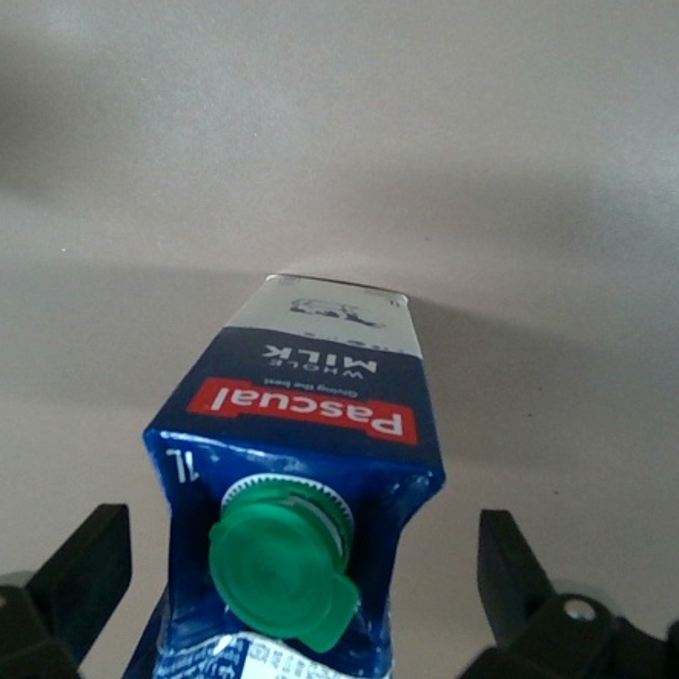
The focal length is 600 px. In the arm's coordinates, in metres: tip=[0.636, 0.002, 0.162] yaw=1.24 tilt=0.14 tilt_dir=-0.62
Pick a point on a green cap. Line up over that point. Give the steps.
Green cap: pixel (291, 570)
Going straight down, the gripper lands at: (305, 542)
Gap right in the image: about 0.002 m
Gap up in the image: about 0.019 m (measured in the arm's xy plane; from this camera angle, the point appears below the landing spot)
Image right, in the arm's axes = (cos(yaw), sin(yaw)) = (cos(1.24), sin(1.24)) = (0.325, 0.946)
Image up, in the arm's axes = (-sin(yaw), cos(yaw)) = (-0.946, 0.325)
Move = gap right * image right + gap up * image up = 0.002 * (0.325, 0.946) + 0.019 * (-0.946, 0.325) = (-0.017, 0.008) m
Target = tip + move = (0.636, 0.002) + (-0.017, 0.008) = (0.619, 0.010) m
Length of the move = sqrt((-0.017)^2 + 0.008^2) = 0.019 m
Lined up before moving (within 0.02 m)? 0.019 < 0.02, so yes
